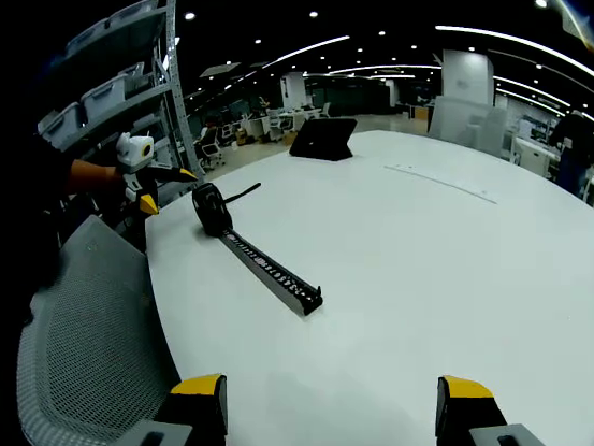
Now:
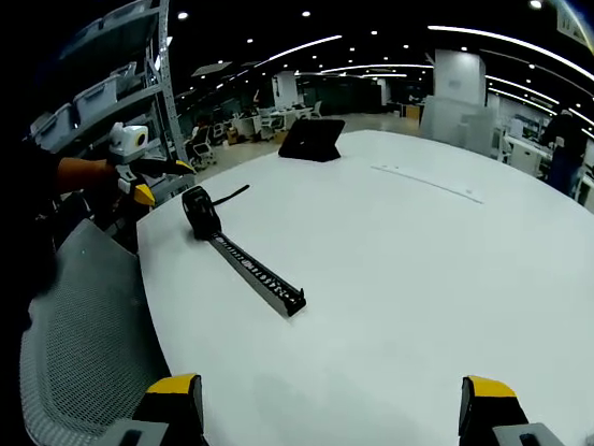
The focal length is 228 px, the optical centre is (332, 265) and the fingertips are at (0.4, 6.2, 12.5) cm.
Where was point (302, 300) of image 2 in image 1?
[319, 299]
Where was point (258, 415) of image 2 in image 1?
[272, 416]
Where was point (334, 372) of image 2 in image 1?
[351, 372]
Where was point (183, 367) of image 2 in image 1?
[193, 366]
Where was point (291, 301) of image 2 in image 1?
[308, 299]
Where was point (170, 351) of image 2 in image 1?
[178, 350]
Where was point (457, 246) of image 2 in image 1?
[472, 245]
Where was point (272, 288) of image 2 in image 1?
[287, 286]
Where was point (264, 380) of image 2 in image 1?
[278, 381]
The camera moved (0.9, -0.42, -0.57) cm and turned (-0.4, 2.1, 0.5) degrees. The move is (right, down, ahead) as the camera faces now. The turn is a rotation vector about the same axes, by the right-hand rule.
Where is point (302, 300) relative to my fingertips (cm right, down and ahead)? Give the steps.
Match in image 1: (319, 299)
Lens distortion: small
Corrected for the turn = (319, 299) rotated by (0.4, -2.1, -0.5) degrees = (311, 298)
Shift in x = 311 - 302 = 9 px, too small to triangulate
Depth by eye ~ 23.6 cm
Right of the camera = (x - centre x) * depth / focal length = (302 - 332) * 23.6 / 228 = -3.1 cm
Down from the camera = (y - centre y) * depth / focal length = (300 - 265) * 23.6 / 228 = 3.6 cm
From the fingertips = (right, down, depth) - fingertips = (-3.1, 3.6, 23.6) - (0.4, 6.2, 12.5) = (-3.5, -2.6, 11.1) cm
Would the fingertips close on that exact spot? no
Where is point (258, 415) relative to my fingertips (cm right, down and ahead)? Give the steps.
Match in image 1: (272, 416)
Lens distortion: too large to triangulate
Depth by eye ~ 15.4 cm
Right of the camera ~ -6.2 cm
Down from the camera ~ 12.6 cm
From the fingertips = (right, down, depth) - fingertips = (-6.2, 12.6, 15.4) - (0.4, 6.2, 12.5) = (-6.6, 6.4, 2.9) cm
Would the fingertips close on that exact spot? no
